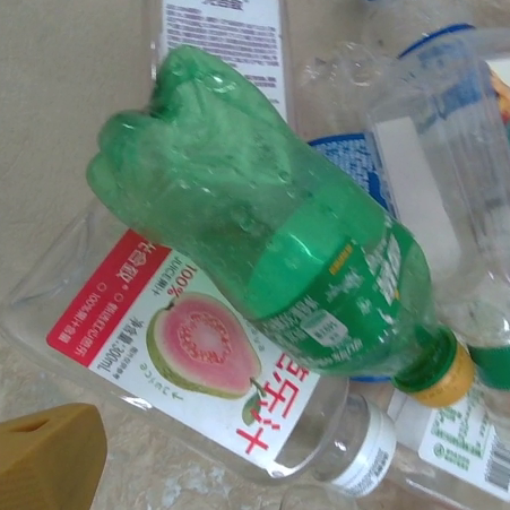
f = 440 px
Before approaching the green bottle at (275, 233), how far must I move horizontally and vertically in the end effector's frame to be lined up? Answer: 1.0cm left / 2.2cm up.
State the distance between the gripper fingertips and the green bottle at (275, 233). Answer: 5.5cm.
